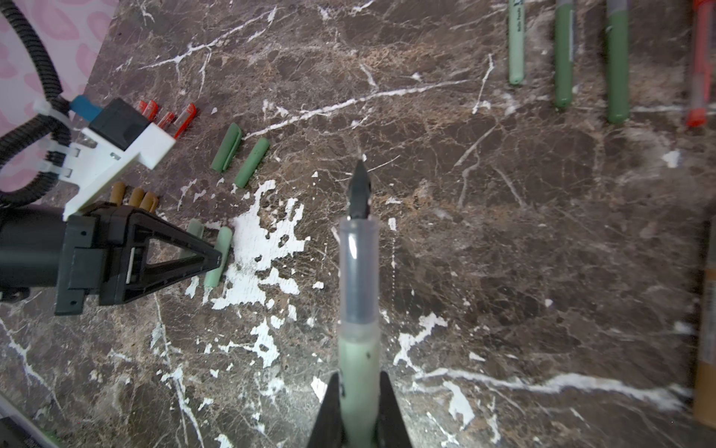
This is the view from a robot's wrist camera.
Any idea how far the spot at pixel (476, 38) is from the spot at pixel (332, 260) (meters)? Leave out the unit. 0.232
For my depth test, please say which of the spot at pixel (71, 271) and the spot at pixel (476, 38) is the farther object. spot at pixel (476, 38)
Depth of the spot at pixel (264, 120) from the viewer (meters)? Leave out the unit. 0.299
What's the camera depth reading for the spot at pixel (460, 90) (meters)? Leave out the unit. 0.225
